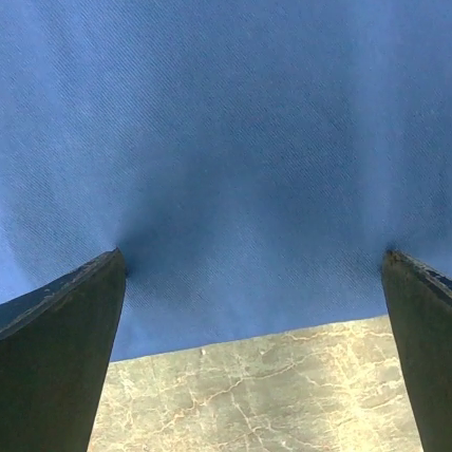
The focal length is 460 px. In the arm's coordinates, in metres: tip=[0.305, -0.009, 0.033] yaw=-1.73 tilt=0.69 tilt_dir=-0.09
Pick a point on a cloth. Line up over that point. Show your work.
Cloth: pixel (251, 116)
Going straight down, the gripper lands at: (255, 245)
Offset right in the image ≈ -0.001 m
Offset up in the image ≈ 0.046 m
Image right, in the arm's axes = (cos(yaw), sin(yaw)) = (cos(-1.73), sin(-1.73)) = (-0.159, -0.987)
Image up, in the arm's axes = (-sin(yaw), cos(yaw)) = (0.987, -0.159)
Move = offset right · image right + offset up · image up = -0.001 · (-0.159, -0.987) + 0.046 · (0.987, -0.159) = (0.046, -0.006) m
New position = tip + move = (0.305, -0.009) + (0.046, -0.006) = (0.351, -0.015) m
Distance to move = √(0.046² + (-0.006)²) = 0.046 m
Lined up already (within 0.02 m)? 0.046 ≥ 0.02, so no
